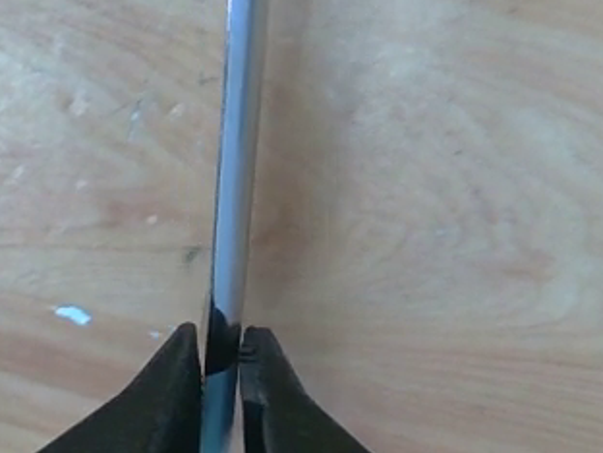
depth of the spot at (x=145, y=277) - 15 centimeters
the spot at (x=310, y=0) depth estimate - 14 centimeters
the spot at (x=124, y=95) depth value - 14 centimeters
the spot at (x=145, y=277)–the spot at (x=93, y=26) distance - 5 centimeters
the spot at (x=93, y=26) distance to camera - 14 centimeters
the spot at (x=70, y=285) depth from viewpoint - 15 centimeters
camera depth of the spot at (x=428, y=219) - 15 centimeters
